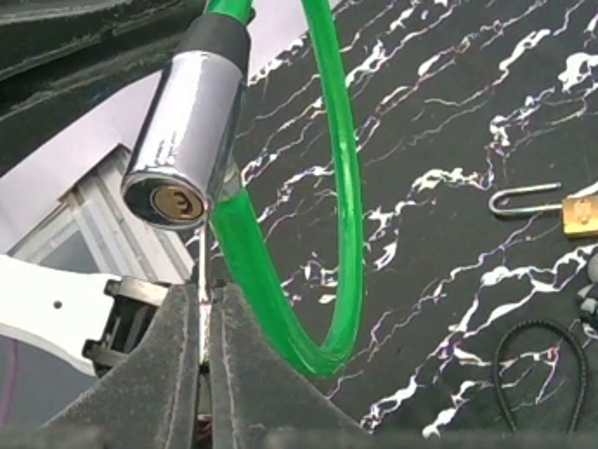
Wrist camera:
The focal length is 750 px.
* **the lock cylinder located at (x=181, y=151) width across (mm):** 20
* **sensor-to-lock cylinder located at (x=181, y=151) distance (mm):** 161
